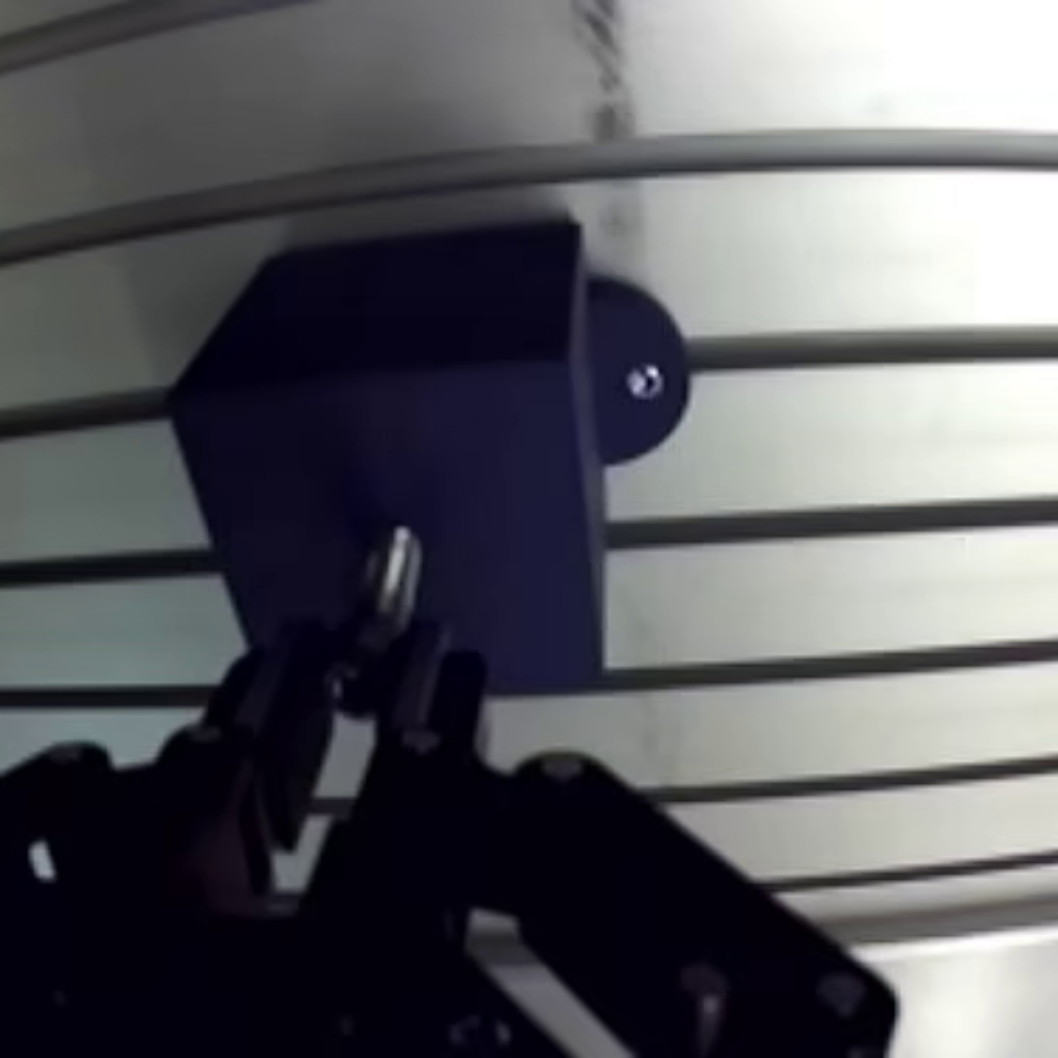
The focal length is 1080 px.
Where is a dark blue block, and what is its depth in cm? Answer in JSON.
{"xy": [381, 395], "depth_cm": 18.3}
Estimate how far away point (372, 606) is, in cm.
18.2
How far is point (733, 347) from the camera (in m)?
0.261
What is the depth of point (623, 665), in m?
0.311
